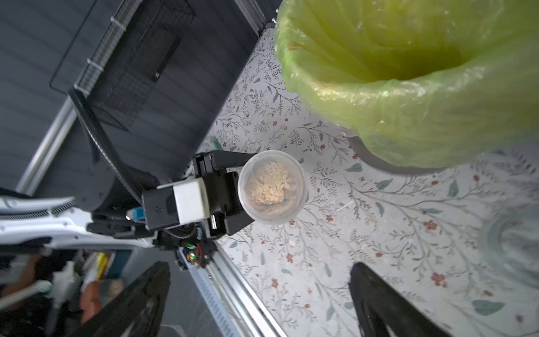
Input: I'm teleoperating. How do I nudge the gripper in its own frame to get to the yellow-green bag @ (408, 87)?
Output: right by 10.2 cm; up by 7.4 cm; forward by 7.9 cm
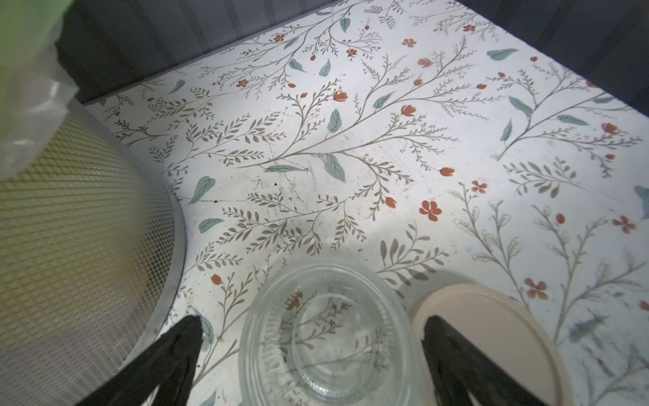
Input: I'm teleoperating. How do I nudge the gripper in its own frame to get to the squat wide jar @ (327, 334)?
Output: right by 0.8 cm; down by 5.9 cm; forward by 3.9 cm
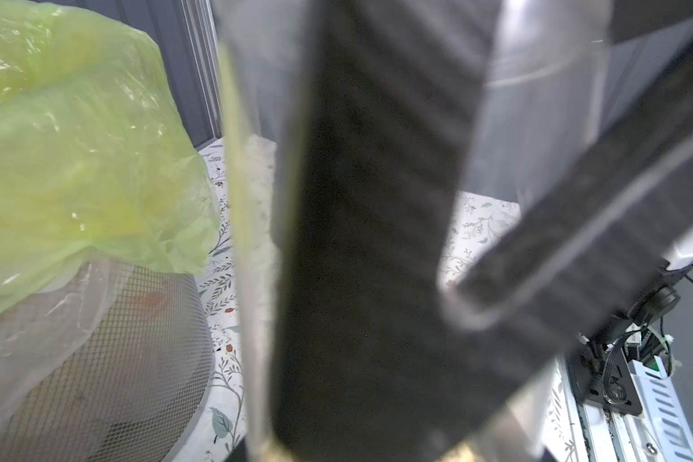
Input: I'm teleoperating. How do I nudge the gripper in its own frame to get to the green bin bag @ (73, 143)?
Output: left by 12.3 cm; up by 6.2 cm; forward by 5.7 cm
